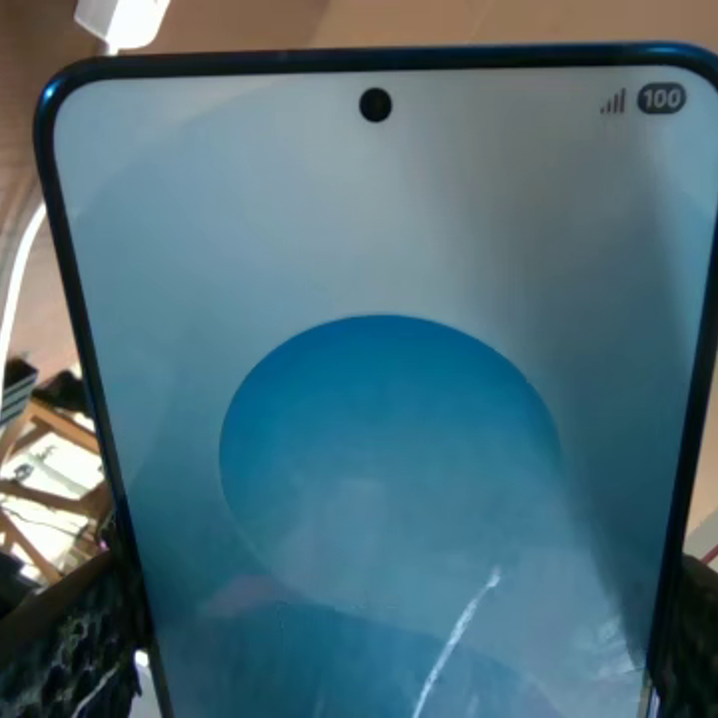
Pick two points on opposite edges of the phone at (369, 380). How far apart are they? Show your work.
Physical span ~ 7.8 cm
Edges: (84, 380), (709, 380)
Apparent span = 709 - 84 = 625 px
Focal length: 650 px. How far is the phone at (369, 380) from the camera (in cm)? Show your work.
Depth = focal length * physical span / apparent span = 650 * 7.8 / 625 = 8.1 cm
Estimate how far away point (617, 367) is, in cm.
7.9
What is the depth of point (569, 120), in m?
0.070
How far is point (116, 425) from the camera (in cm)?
8.4
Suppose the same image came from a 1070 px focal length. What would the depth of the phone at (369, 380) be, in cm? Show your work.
Depth = focal length * physical span / apparent span = 1070 * 7.8 / 625 = 13.4 cm
